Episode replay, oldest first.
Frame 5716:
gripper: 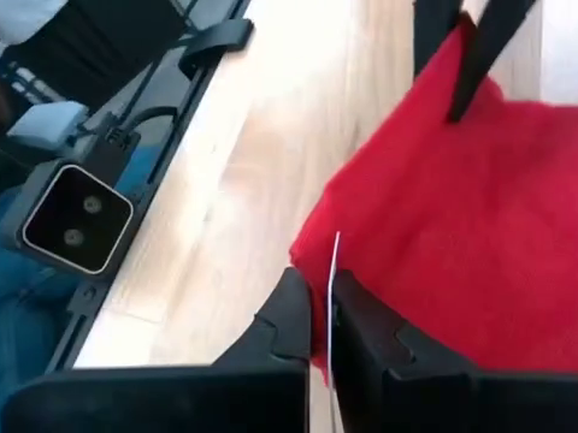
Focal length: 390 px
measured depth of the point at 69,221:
185 millimetres
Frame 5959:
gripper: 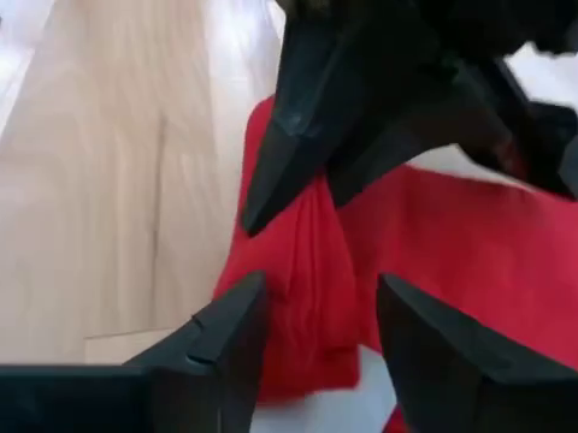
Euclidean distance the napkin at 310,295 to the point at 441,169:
117 millimetres
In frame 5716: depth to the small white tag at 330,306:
90 millimetres
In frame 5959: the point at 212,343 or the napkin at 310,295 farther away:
the napkin at 310,295
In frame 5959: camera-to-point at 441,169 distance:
195 millimetres
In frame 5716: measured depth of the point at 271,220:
181 millimetres
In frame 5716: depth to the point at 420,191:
132 millimetres
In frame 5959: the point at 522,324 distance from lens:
144 millimetres
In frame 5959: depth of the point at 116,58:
227 millimetres
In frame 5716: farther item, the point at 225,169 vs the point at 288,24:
the point at 288,24
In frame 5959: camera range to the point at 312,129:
119 millimetres
